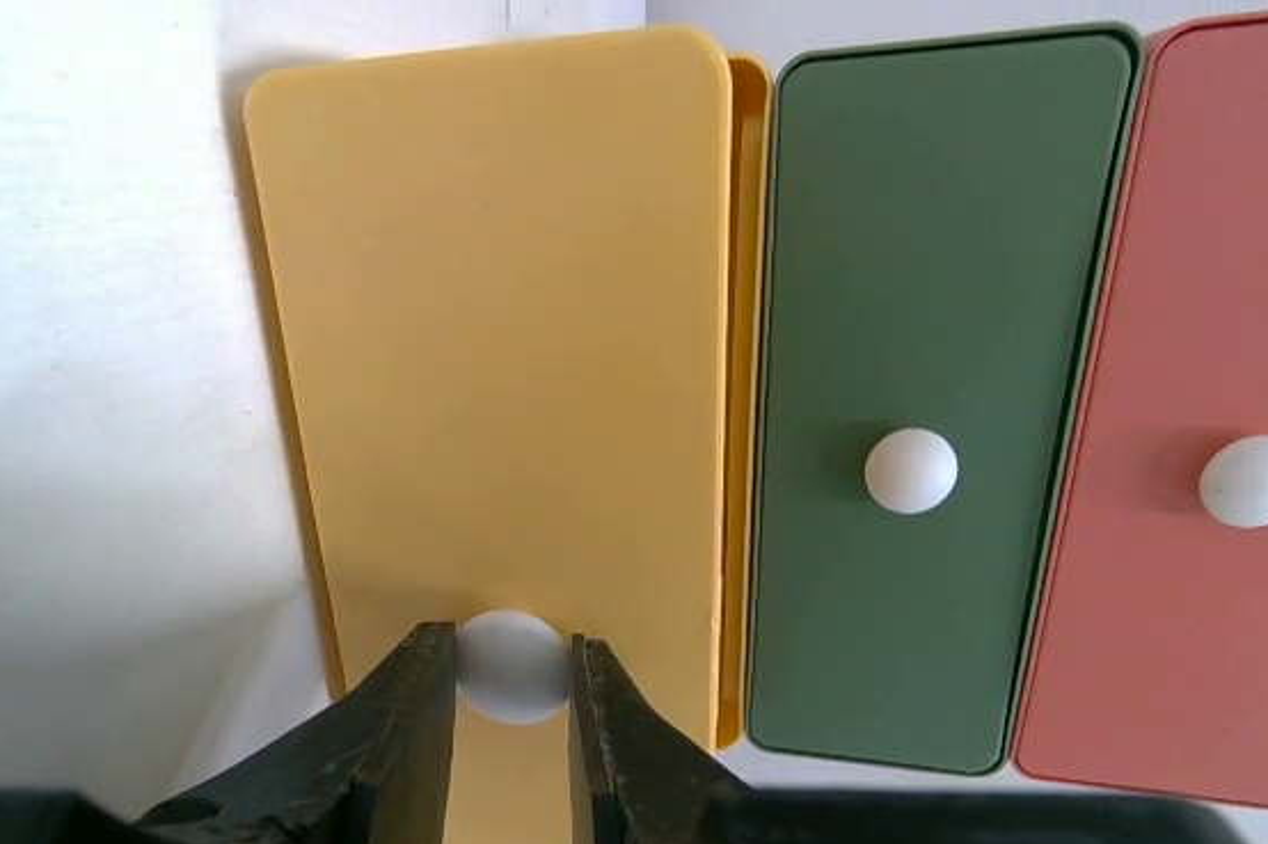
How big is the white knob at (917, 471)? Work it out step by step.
Actual span ~ 2.1 cm
Edges: (866, 471), (957, 471)
Span in the image = 957 - 866 = 91 px
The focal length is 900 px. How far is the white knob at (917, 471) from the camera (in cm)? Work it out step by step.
Depth = focal length * actual span / span in the image = 900 * 2.1 / 91 = 20.8 cm
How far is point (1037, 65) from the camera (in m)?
0.183
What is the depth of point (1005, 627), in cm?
23.4
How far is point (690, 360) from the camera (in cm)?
12.9
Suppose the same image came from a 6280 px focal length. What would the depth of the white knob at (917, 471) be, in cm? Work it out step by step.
Depth = focal length * actual span / span in the image = 6280 * 2.1 / 91 = 144.9 cm
